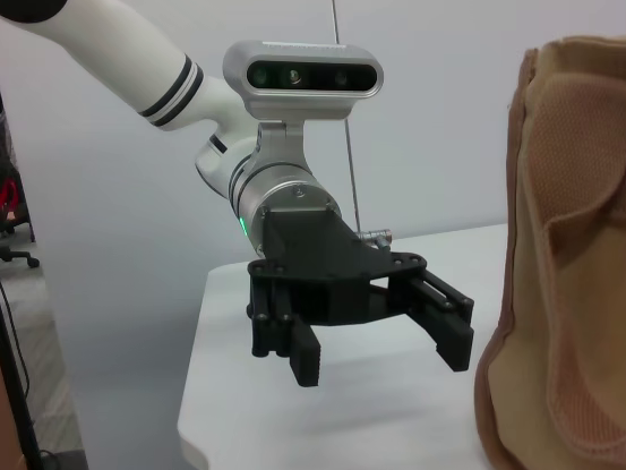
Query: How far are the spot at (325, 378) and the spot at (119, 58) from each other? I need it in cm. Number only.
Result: 27.7
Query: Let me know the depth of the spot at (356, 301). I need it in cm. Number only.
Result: 35.3
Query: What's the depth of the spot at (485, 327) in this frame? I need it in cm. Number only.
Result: 55.8
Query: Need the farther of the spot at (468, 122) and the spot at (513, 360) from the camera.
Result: spot at (468, 122)
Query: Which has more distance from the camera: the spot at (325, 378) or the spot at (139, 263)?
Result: spot at (139, 263)
